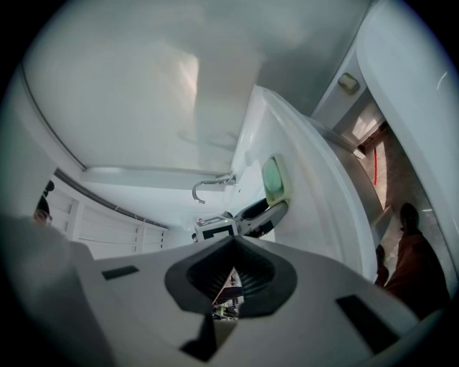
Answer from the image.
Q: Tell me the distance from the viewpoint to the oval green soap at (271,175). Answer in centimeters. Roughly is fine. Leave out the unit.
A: 26
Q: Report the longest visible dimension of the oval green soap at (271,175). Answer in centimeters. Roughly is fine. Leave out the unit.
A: 8
